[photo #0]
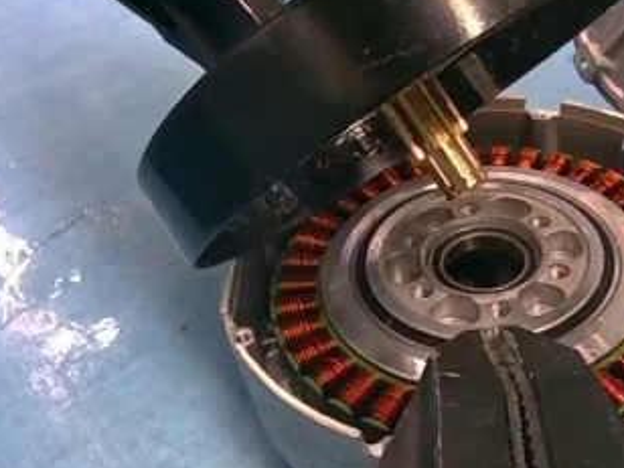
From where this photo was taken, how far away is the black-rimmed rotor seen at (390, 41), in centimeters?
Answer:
roughly 9.1 cm
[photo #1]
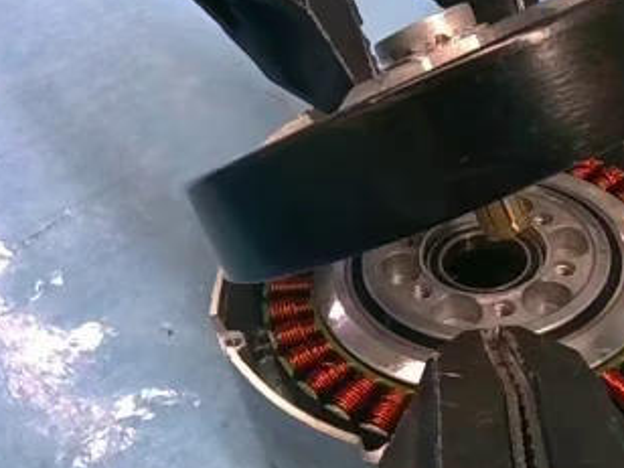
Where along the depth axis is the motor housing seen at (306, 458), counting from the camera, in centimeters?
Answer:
roughly 11.1 cm
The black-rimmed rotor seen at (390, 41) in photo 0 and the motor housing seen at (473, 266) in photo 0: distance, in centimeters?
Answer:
roughly 6.2 cm
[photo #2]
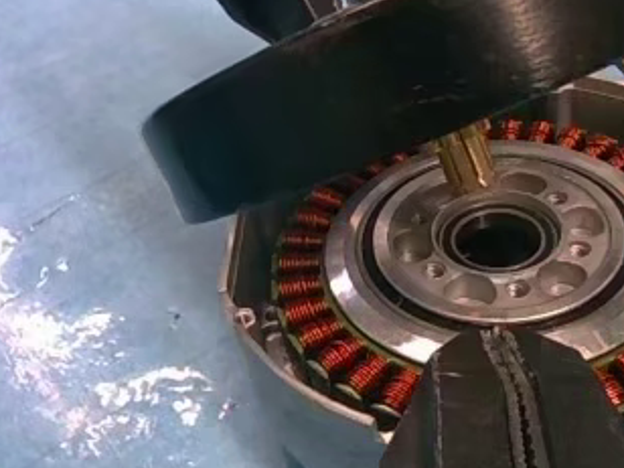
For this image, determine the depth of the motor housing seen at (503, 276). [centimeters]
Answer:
roughly 12.2 cm
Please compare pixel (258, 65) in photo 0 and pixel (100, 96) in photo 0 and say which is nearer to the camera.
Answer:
pixel (258, 65) in photo 0
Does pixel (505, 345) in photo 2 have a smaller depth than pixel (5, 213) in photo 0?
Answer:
yes
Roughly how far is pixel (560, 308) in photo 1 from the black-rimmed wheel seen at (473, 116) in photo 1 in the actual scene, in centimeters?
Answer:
roughly 4.7 cm
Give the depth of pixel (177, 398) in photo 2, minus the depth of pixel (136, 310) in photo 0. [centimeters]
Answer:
-2.9 cm
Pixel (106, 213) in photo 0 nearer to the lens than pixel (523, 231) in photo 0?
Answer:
no
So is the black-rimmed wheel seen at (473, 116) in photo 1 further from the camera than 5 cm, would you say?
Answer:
yes
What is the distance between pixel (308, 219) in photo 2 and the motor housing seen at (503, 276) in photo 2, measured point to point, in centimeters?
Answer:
roughly 3.8 cm
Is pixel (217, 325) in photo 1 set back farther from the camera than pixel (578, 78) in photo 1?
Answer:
yes
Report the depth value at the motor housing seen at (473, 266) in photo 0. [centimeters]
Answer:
roughly 14.3 cm
